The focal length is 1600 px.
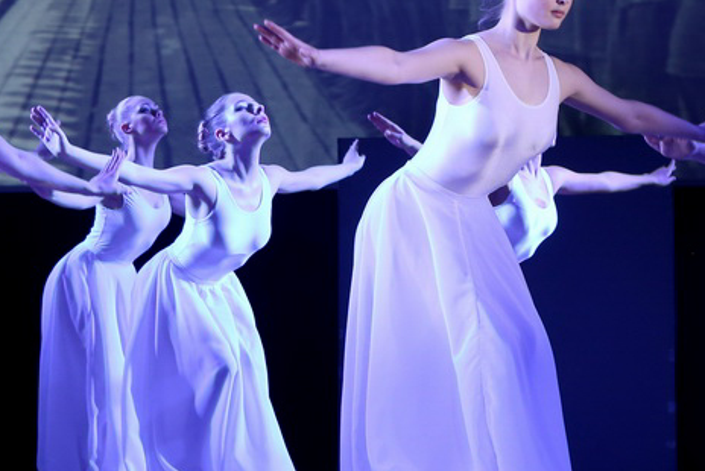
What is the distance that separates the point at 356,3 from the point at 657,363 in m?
2.06

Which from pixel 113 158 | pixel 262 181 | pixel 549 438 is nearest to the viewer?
pixel 549 438

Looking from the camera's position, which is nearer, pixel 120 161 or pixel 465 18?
pixel 120 161

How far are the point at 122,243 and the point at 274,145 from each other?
0.80m

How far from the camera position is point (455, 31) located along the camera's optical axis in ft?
23.3

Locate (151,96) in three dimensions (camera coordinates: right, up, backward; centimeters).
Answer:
(-90, 62, -718)

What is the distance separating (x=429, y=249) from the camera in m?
4.56

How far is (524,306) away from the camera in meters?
4.56

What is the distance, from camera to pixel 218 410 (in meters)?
6.26

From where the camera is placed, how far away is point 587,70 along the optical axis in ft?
23.0

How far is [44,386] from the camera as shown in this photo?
22.7 ft

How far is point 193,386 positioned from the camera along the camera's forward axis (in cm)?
627

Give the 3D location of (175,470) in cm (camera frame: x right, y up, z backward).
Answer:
(-67, -89, -621)

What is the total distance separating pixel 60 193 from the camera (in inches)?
259

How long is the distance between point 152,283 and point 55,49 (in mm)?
1431

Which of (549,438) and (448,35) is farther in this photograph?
(448,35)

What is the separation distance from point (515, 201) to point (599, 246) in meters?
0.74

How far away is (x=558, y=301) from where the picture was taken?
6921 mm

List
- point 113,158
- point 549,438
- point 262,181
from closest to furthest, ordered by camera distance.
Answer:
point 549,438
point 113,158
point 262,181

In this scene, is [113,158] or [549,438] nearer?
[549,438]

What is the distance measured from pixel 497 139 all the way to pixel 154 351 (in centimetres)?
231

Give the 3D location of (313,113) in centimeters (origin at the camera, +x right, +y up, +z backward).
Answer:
(-17, 54, -712)

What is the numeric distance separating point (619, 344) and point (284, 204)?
165cm
